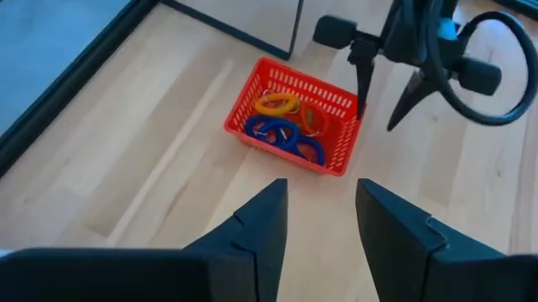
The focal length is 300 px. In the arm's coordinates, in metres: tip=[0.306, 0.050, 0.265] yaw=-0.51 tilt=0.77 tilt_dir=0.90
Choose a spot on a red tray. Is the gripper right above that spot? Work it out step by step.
Red tray: at (274, 77)
Going straight down, the gripper lands at: (269, 246)
Offset right in the picture ≈ -0.003 m
Offset up in the picture ≈ 0.216 m
Picture right, in the arm's axes = (cos(yaw), sin(yaw)) = (cos(-0.51), sin(-0.51)) = (0.873, -0.488)
Picture up, in the arm's axes = (-sin(yaw), cos(yaw)) = (0.488, 0.873)
Move = offset right × picture right + offset up × picture up = -0.003 × (0.873, -0.488) + 0.216 × (0.488, 0.873) = (0.103, 0.190) m
Goal = tip + move = (0.306, 0.050) + (0.103, 0.190) = (0.409, 0.240) m
Distance to move = √(0.103² + 0.190²) = 0.216 m
Lined up (within 0.02 m)? 0.216 ≥ 0.02, so no
